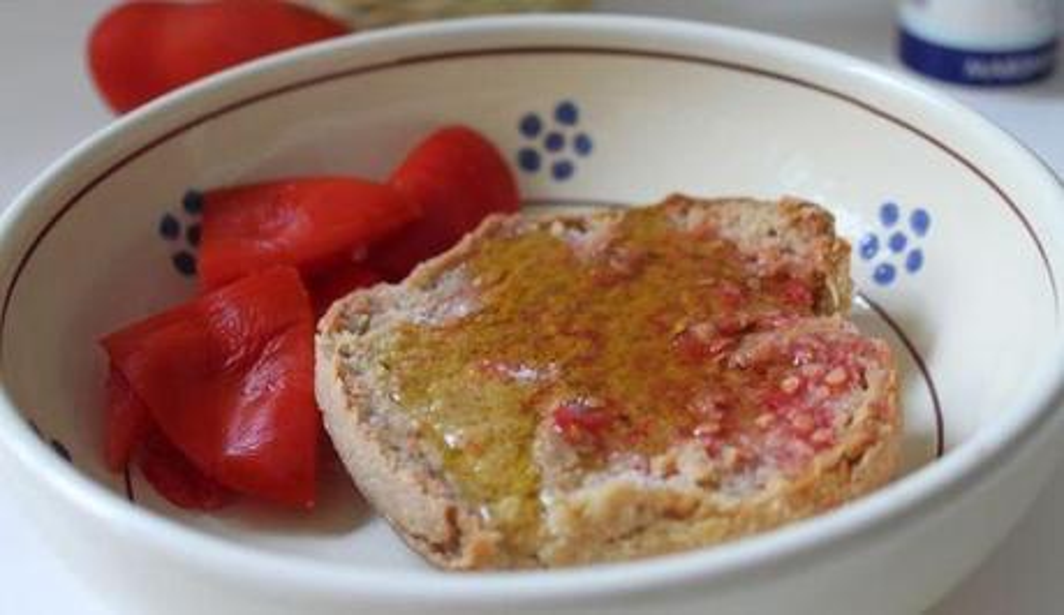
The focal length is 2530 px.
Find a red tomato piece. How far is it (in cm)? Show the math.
Position in the image: (234, 382)
Opposite edges: (190, 301), (299, 505)
Span in pixels = √((299 − 190)² + (505 − 301)²) = 231 px
Real span ≈ 4.4 cm
Depth = focal length × real span / span in pixels = 2530 × 4.4 / 231 = 48.2 cm
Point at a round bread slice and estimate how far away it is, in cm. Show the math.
Position in the image: (609, 387)
Opposite edges: (327, 415), (891, 359)
Span in pixels = √((891 − 327)² + (415 − 359)²) = 567 px
Real span ≈ 10.3 cm
Depth = focal length × real span / span in pixels = 2530 × 10.3 / 567 = 46.0 cm
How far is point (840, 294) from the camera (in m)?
0.493
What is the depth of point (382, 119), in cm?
55.2
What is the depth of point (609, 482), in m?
0.434
